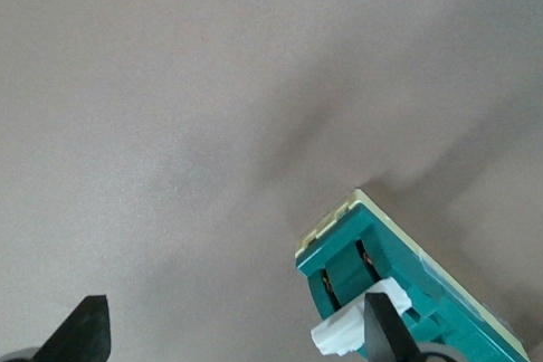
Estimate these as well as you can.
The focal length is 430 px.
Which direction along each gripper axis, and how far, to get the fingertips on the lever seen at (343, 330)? right 4.0 centimetres / down 1.1 centimetres / back 0.2 centimetres
